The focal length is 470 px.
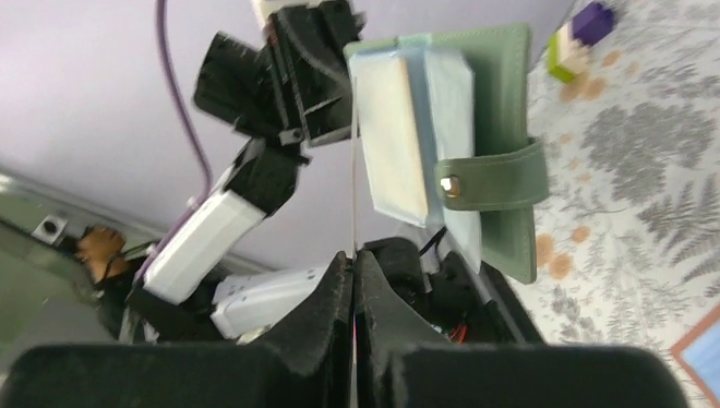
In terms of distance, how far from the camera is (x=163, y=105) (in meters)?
0.761

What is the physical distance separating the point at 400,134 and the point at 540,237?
0.360 meters

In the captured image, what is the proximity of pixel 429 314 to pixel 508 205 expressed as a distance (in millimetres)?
413

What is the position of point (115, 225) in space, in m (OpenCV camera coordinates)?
(-0.435, 0.038, 0.832)

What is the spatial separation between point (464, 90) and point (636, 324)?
31.4cm

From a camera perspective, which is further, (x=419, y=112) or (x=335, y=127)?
(x=335, y=127)

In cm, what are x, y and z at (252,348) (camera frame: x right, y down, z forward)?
(-0.8, 1.0, 3.4)

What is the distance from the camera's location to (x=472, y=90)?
0.184 metres

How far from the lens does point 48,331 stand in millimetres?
2298

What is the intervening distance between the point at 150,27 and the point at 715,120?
2.356 feet

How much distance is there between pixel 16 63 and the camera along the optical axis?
27.95 inches

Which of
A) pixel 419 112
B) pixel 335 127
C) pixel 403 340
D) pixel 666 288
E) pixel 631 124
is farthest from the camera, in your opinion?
pixel 631 124

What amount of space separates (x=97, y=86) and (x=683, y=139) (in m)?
0.782

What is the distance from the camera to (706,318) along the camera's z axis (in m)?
0.338

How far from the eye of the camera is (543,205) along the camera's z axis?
557 millimetres

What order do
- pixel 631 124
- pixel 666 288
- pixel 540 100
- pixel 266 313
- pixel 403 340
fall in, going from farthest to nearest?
pixel 540 100, pixel 266 313, pixel 631 124, pixel 666 288, pixel 403 340

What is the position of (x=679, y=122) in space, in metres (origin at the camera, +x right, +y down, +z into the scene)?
(0.292, -0.074, 0.428)

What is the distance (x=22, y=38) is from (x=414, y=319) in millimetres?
840

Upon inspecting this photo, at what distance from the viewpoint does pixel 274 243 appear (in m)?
0.905

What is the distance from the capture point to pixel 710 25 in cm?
43.7

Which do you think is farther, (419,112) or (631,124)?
(631,124)

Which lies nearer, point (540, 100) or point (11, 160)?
point (540, 100)

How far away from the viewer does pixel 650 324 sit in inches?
14.89
